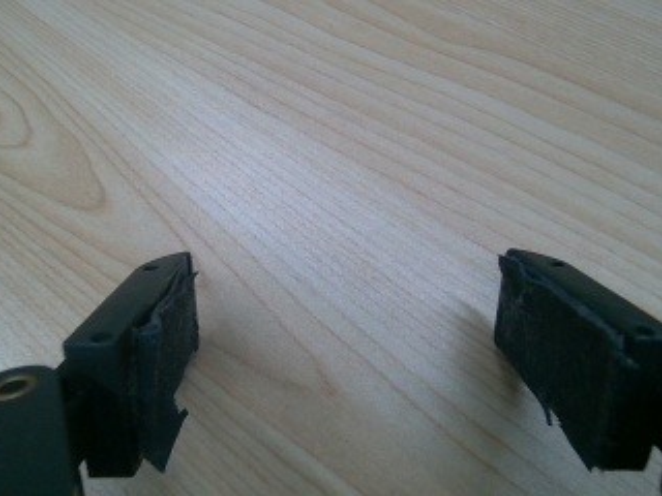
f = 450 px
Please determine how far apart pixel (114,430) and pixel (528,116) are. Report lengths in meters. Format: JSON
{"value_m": 0.15}
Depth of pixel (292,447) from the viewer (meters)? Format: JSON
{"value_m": 0.10}
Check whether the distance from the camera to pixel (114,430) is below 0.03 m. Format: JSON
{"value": false}
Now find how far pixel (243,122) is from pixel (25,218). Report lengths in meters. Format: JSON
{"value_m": 0.07}
